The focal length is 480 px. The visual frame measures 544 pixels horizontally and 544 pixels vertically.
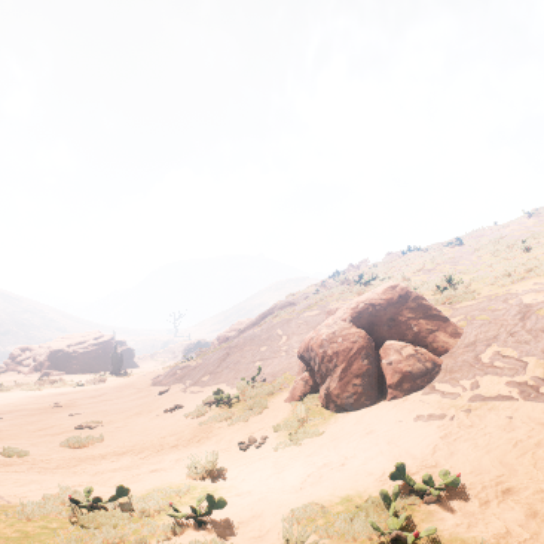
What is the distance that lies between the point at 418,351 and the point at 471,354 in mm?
1122

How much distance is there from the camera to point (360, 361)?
10.2 metres

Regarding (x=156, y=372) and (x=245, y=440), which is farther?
(x=156, y=372)

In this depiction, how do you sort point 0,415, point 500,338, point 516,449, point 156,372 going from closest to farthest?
point 516,449
point 500,338
point 0,415
point 156,372

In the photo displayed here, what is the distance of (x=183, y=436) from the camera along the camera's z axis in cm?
1100

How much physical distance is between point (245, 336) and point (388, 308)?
10148mm

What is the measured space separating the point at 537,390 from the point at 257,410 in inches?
253

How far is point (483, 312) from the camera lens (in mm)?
11718

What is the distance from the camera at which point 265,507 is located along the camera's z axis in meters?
5.93

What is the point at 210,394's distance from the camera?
15.3m

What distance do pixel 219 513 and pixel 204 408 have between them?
295 inches

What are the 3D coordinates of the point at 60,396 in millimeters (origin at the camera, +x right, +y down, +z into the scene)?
(-11289, 6738, 24637)

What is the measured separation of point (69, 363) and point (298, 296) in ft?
124

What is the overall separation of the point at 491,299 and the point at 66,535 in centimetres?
1115

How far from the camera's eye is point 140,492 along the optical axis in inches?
272

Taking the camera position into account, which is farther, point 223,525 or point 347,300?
point 347,300

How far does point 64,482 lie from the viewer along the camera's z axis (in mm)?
7432

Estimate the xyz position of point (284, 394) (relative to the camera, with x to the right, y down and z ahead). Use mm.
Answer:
(334, 3359, 12422)

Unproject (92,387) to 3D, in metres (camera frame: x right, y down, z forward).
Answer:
(-11.06, 7.26, 28.62)

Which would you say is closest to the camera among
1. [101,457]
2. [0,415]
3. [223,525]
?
[223,525]

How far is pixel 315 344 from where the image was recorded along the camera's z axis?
1121 centimetres

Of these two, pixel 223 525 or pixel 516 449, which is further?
pixel 516 449

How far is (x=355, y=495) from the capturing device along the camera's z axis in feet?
19.4
